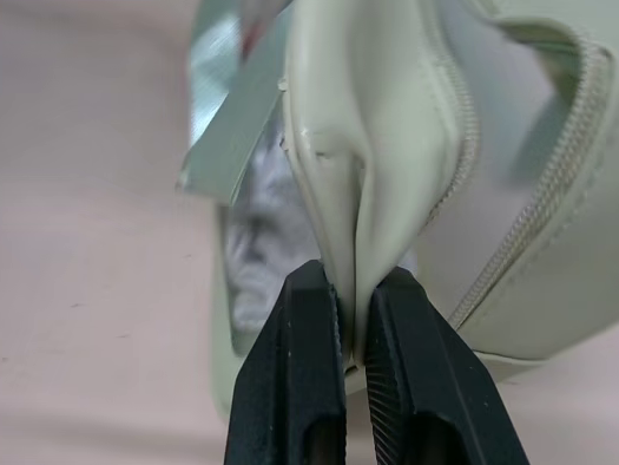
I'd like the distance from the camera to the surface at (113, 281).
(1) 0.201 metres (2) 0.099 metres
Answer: 1
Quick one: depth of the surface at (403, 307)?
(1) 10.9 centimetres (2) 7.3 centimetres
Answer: 2
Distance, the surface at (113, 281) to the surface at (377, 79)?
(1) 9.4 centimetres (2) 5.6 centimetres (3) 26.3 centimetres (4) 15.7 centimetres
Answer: 4
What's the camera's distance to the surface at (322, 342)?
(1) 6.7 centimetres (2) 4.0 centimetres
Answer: 1
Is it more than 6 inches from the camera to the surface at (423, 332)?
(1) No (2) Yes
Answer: 1
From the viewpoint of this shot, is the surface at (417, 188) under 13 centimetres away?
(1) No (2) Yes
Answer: 2
